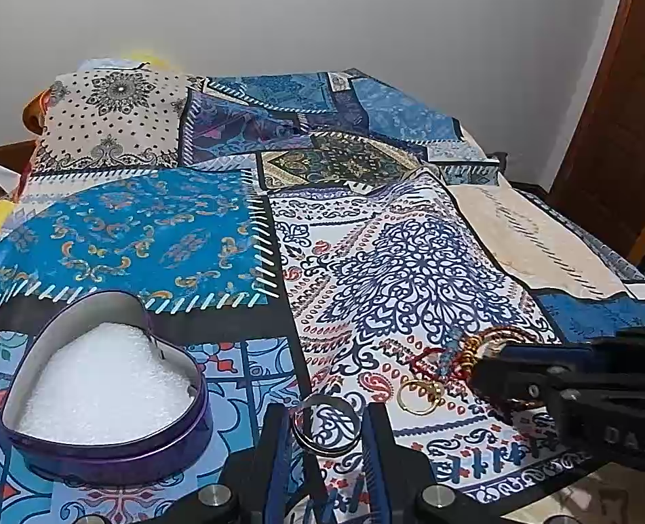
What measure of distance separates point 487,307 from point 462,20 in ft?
5.53

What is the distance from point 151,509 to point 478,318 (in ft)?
0.65

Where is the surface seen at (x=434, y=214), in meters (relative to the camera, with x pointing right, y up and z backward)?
(0.086, 0.038, -0.312)

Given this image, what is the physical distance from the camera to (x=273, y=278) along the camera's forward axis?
0.29 meters

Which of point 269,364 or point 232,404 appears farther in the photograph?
point 269,364

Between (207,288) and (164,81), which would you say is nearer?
(207,288)

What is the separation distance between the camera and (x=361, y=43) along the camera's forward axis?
144.2cm

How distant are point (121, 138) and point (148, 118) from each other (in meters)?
0.06

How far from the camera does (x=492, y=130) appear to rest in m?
1.88

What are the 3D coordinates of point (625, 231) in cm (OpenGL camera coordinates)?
(141.0, 18.9, -157.6)

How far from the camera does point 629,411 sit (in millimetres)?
96

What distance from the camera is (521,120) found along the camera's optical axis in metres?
1.88

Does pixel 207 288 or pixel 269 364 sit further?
pixel 207 288

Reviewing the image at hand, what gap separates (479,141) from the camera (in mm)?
1896

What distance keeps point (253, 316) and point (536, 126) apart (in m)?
2.17

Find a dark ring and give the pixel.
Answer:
[327, 426]

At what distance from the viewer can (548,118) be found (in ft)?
6.26

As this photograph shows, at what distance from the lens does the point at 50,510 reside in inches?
5.25
